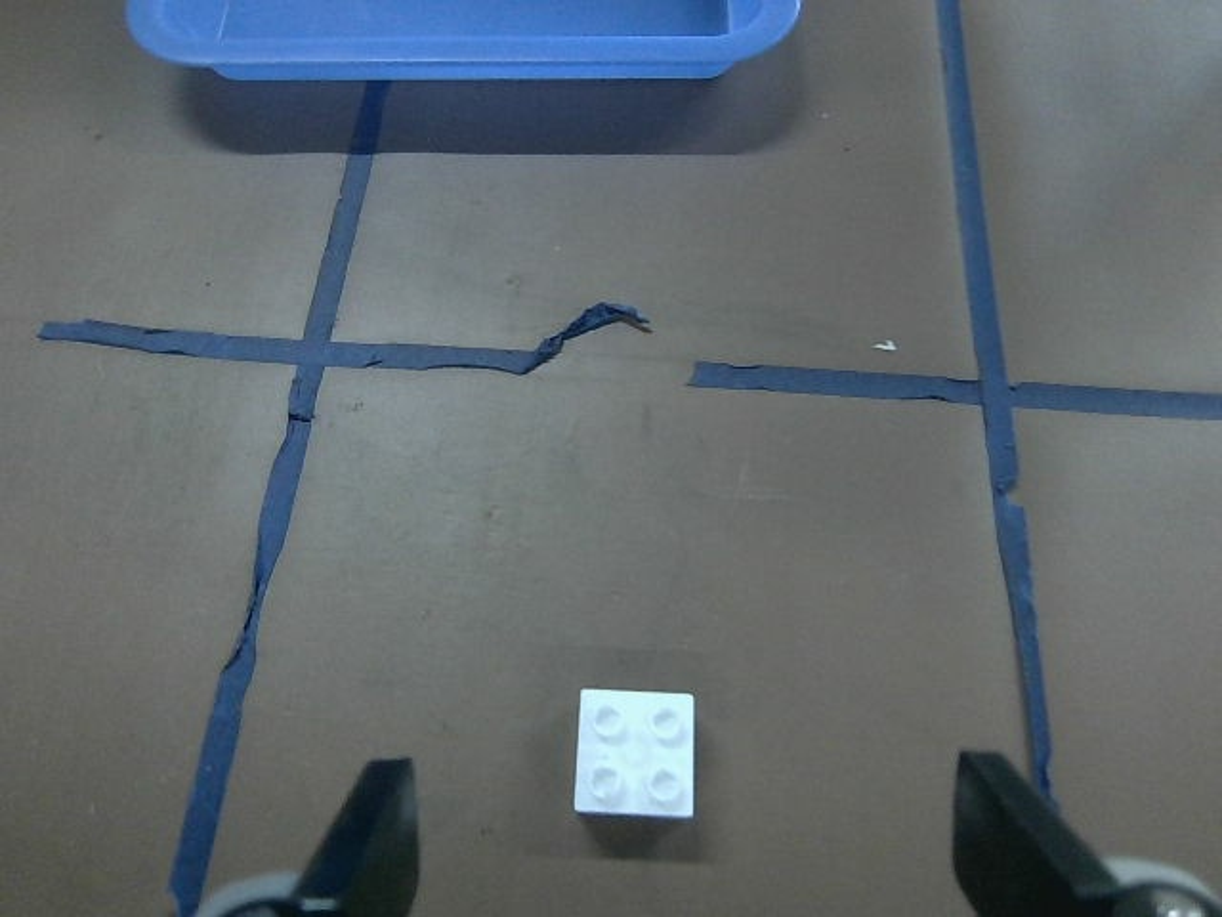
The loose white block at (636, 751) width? 32 millimetres
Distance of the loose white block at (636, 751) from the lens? 238 millimetres
